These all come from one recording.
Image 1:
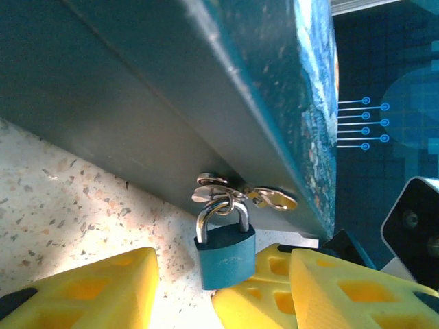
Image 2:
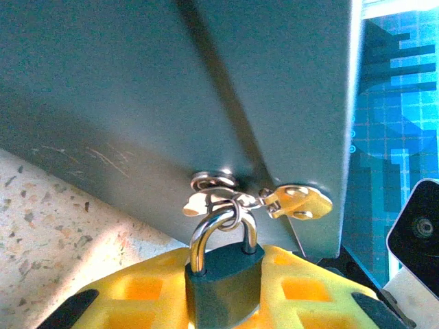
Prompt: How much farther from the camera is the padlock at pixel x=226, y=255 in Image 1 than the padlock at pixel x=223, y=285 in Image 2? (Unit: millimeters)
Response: 27 millimetres

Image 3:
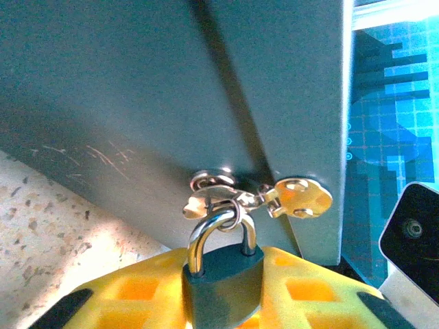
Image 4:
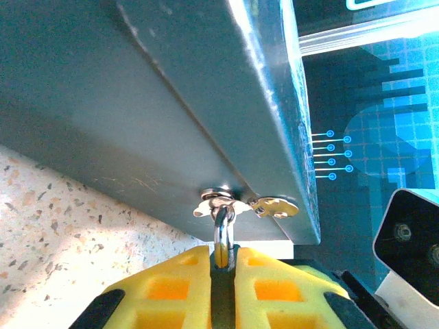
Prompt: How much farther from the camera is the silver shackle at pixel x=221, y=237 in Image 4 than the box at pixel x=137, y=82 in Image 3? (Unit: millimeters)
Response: 35 millimetres

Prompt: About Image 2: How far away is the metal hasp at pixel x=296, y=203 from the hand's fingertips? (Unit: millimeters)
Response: Approx. 37 millimetres

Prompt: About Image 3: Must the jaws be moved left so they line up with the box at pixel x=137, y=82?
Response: Yep

